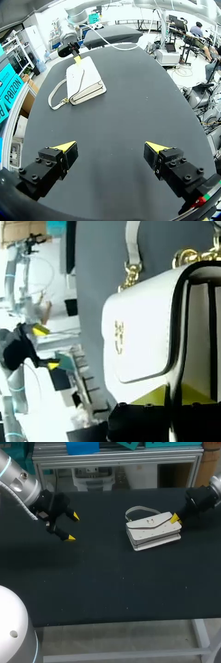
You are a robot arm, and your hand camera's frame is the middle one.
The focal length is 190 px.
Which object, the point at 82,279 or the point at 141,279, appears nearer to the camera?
the point at 141,279

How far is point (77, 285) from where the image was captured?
32.64 inches

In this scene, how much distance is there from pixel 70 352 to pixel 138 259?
218.6 centimetres

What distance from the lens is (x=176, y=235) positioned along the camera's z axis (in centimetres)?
16.3

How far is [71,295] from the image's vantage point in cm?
313.2

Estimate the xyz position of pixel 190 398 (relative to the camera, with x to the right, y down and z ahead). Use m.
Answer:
(0.037, 0.034, 0.085)

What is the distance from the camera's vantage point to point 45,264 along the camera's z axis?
277.7cm

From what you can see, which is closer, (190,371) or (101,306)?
(190,371)

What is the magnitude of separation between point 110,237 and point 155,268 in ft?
0.62

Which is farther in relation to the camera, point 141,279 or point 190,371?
point 141,279

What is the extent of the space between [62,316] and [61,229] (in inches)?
75.50

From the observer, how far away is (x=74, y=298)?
3159 millimetres

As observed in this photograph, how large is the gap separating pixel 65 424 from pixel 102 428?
277.8 cm

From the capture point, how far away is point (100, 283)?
0.46 m

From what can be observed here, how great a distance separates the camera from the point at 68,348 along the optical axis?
2385 mm

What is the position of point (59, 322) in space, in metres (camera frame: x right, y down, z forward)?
(-0.880, -0.135, 3.220)

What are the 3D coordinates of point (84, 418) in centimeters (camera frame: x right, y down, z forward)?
(-70.7, 192.2, 401.5)

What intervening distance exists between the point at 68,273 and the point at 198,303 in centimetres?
146.6

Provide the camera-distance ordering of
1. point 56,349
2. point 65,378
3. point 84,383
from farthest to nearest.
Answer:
point 65,378 → point 56,349 → point 84,383

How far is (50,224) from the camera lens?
129.0cm

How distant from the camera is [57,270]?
2908mm

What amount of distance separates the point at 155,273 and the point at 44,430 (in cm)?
440.0

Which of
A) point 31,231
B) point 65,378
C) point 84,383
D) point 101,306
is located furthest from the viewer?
point 65,378
